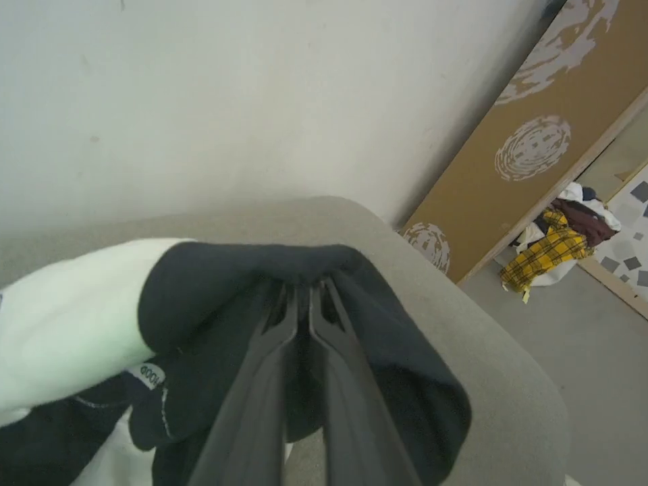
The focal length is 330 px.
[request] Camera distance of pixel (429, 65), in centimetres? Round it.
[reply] 58 centimetres
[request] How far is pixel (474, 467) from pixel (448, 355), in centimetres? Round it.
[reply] 10 centimetres
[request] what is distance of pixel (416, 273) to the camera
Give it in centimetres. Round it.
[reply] 42 centimetres
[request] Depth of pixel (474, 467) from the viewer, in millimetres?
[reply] 275 millimetres
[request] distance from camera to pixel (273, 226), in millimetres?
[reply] 371 millimetres
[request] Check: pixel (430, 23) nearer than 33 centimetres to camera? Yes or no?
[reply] no
